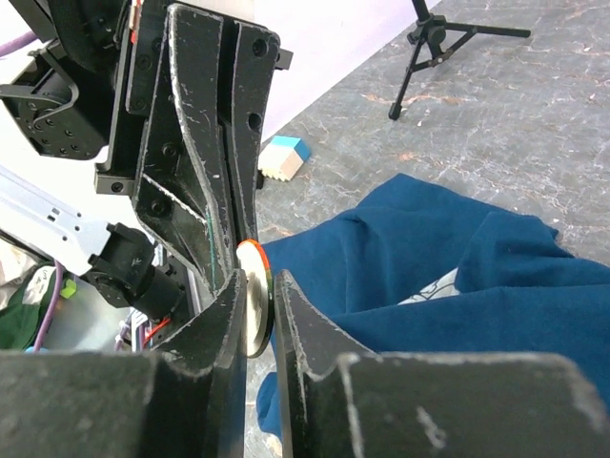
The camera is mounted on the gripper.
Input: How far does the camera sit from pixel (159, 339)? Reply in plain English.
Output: It's roughly 0.543 meters from the lens.
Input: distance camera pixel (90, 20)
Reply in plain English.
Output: Pixel (90, 20) sits about 0.213 meters away.
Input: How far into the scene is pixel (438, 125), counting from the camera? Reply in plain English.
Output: 0.532 meters or so.
